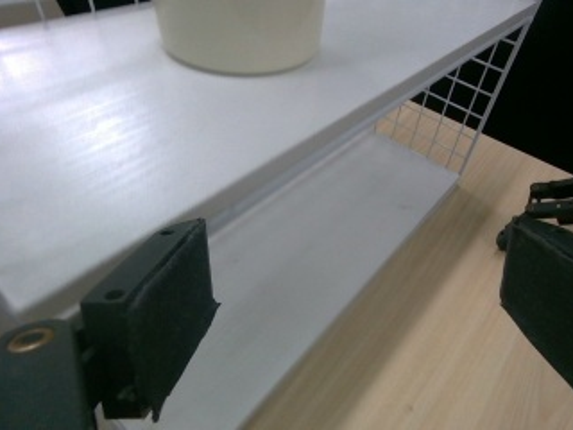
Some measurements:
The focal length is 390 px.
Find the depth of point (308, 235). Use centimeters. about 35.7 centimeters
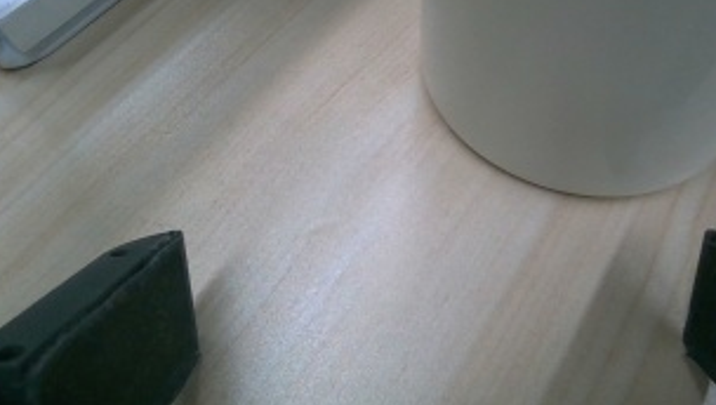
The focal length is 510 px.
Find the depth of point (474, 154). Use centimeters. about 11.3 centimeters
